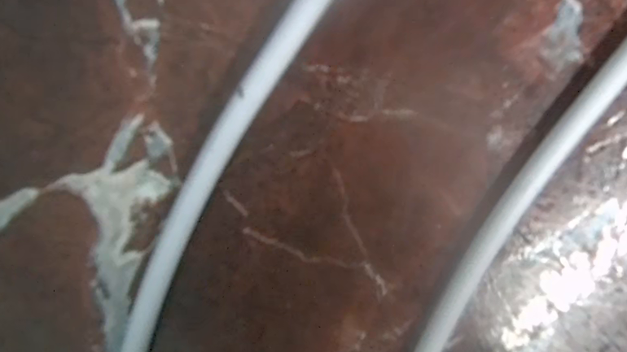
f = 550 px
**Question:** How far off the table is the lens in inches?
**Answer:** Roughly 3.3 inches.

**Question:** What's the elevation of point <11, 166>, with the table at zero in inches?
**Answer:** Roughly 0.0 inches.

